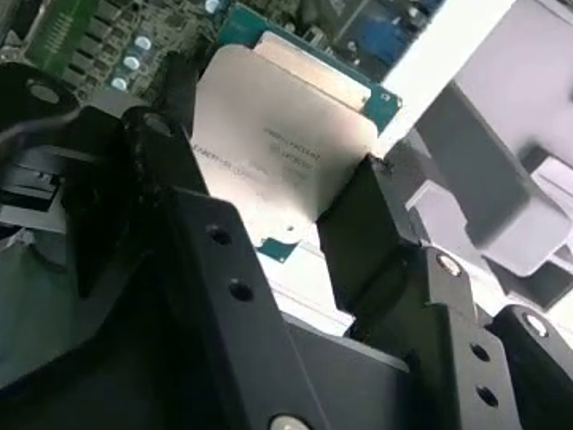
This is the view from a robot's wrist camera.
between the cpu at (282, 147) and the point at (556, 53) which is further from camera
The point at (556, 53)
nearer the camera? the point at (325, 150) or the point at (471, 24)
The point at (325, 150)
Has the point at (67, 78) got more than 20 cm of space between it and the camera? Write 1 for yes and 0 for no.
1
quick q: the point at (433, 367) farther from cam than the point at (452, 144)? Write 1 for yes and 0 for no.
0
